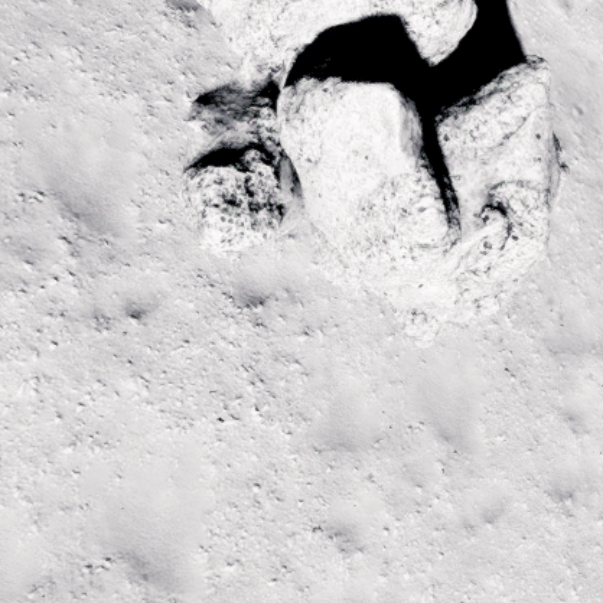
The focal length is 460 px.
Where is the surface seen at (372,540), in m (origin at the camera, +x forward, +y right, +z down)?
(6.60, 0.92, 3.08)

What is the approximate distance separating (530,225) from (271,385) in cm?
362

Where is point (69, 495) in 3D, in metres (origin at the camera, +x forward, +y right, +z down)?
(5.24, -2.53, 2.07)

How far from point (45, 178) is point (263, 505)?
187 inches

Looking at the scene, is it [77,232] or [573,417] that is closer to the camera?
[77,232]

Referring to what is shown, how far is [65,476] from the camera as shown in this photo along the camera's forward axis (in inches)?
205

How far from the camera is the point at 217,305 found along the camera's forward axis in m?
5.83

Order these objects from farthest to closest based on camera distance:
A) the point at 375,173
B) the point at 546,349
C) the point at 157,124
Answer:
1. the point at 546,349
2. the point at 157,124
3. the point at 375,173

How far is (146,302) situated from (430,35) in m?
4.84

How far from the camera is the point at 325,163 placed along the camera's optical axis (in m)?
5.17

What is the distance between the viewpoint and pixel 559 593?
772 cm

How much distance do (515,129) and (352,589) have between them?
6.01m

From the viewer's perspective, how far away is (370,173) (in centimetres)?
485

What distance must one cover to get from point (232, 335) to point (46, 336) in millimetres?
2121

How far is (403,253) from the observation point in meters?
5.21

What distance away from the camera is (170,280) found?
564 centimetres

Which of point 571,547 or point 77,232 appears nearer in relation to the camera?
point 77,232

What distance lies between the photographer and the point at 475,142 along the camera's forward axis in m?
5.24

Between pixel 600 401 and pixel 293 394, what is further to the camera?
pixel 600 401

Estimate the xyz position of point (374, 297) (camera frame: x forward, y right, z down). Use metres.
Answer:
(6.64, 1.02, -0.09)

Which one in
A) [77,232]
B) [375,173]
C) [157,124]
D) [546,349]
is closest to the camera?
[375,173]

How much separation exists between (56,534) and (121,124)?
4715 mm

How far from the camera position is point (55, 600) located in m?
5.21
